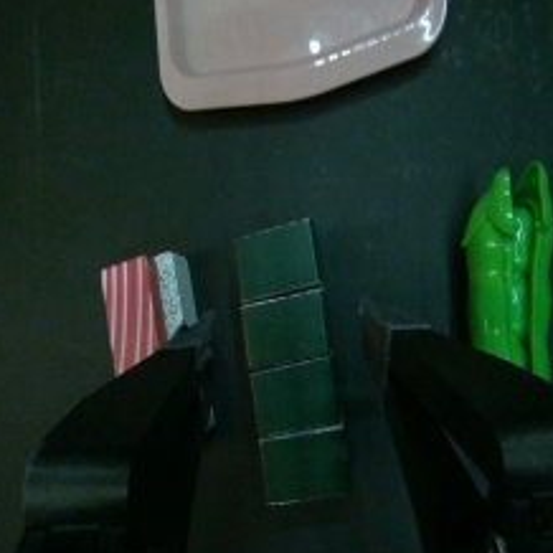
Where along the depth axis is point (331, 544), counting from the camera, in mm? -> 202 mm.
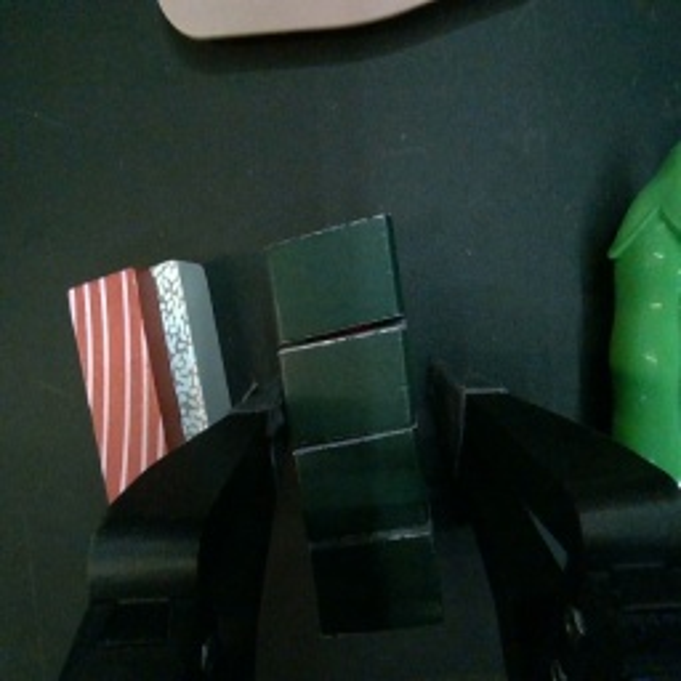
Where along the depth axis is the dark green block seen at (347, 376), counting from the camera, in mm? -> 125 mm.
